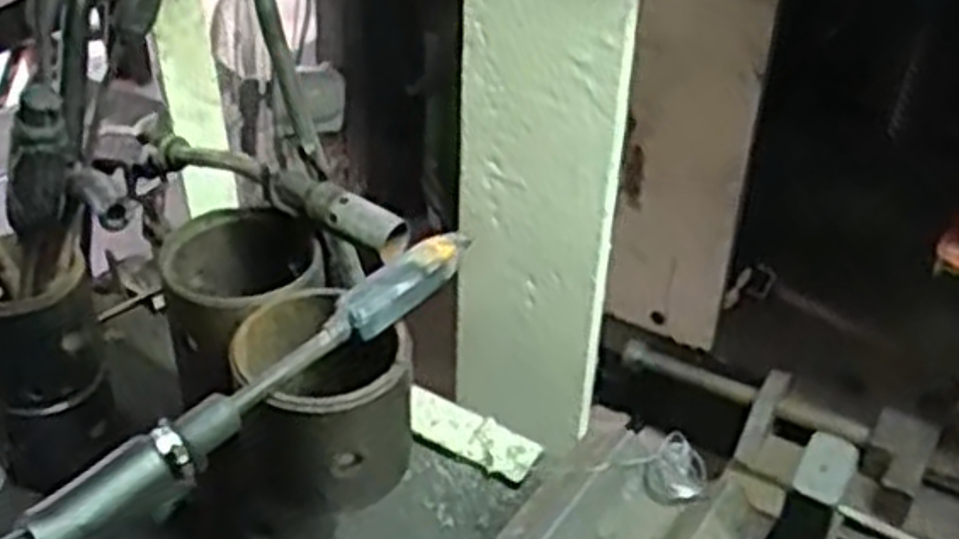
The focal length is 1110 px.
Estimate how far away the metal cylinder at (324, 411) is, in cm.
55.8
